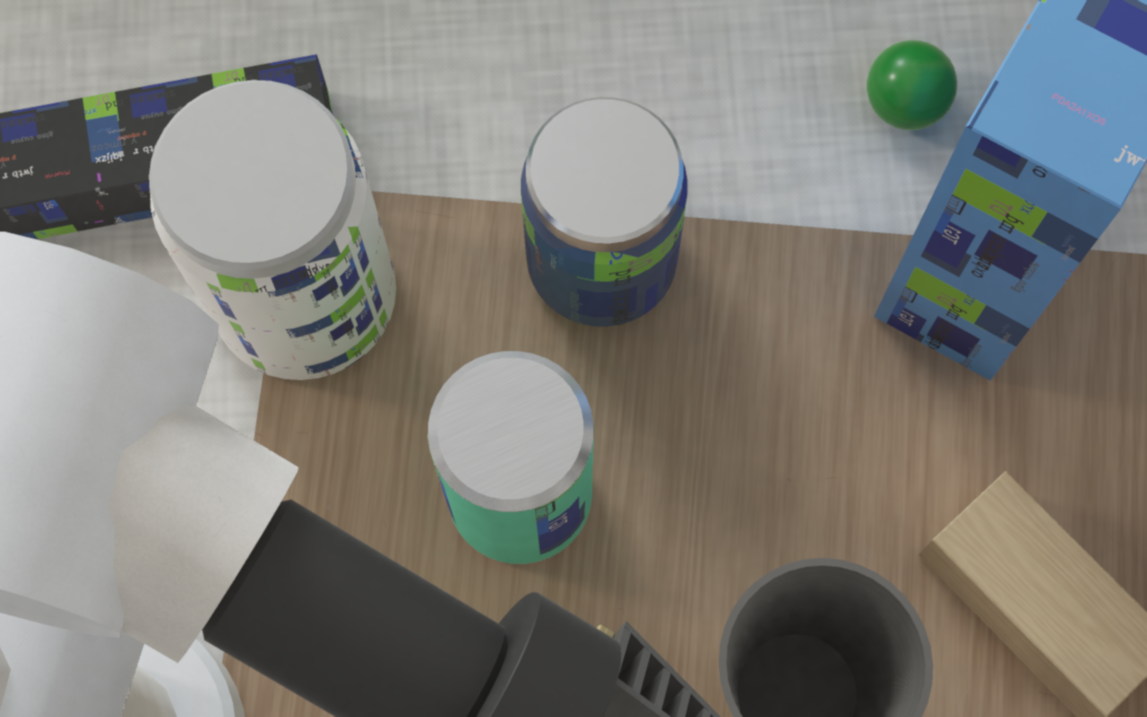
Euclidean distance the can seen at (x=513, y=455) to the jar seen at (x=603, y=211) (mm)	113
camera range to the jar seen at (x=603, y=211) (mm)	777
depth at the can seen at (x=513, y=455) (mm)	738
